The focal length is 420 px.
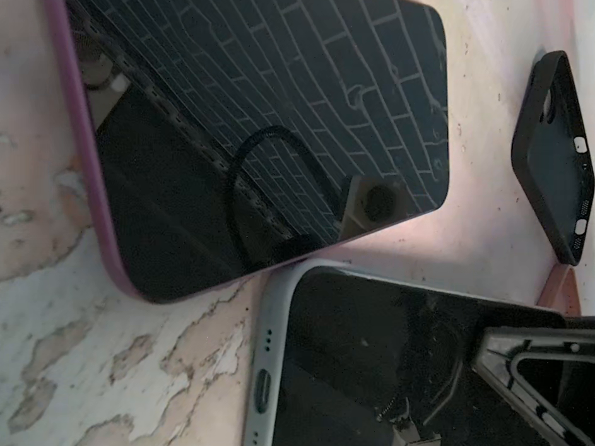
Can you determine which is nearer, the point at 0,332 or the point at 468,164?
the point at 0,332

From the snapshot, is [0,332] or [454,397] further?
[454,397]

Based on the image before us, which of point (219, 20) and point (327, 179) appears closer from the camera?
point (219, 20)

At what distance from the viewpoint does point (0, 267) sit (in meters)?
0.079

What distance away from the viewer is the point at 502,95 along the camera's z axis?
239mm

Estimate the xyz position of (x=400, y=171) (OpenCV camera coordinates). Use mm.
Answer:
(37, -16, 157)

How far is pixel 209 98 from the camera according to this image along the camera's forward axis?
0.104 m

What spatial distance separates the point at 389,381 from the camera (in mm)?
144

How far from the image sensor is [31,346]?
0.082 m

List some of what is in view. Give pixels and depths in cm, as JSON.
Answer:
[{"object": "purple phone", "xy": [250, 88], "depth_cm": 11.2}]

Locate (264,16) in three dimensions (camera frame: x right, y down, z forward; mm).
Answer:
(-9, -48, 115)

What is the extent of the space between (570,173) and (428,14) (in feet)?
0.745

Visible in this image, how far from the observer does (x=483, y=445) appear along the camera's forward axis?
0.179 metres

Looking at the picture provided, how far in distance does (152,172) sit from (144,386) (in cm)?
4.7

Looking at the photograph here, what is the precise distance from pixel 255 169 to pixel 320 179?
2.4 cm

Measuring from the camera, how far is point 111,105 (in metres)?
0.089

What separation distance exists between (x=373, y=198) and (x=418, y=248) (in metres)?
0.049

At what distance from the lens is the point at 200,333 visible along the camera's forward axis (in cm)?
10.8
